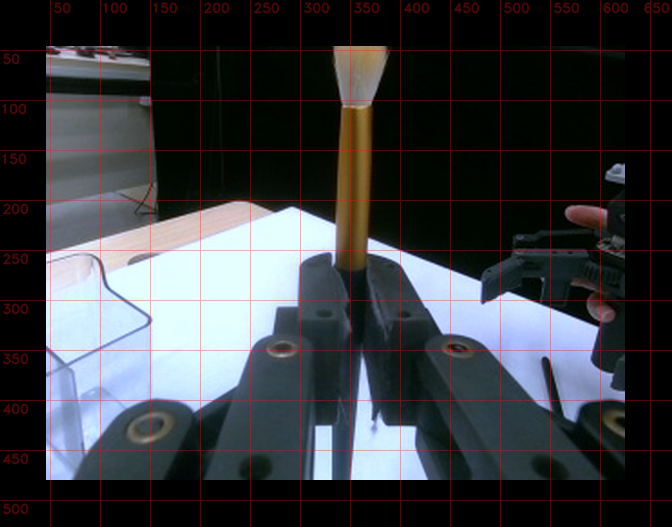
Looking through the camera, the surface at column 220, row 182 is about 1.497 meters away.
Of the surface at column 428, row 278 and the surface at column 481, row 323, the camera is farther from the surface at column 428, row 278.
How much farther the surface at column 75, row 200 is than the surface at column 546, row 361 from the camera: 1.381 meters.
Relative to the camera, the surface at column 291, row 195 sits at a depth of 1.336 meters.
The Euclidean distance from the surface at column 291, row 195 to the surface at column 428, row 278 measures 0.917 meters.
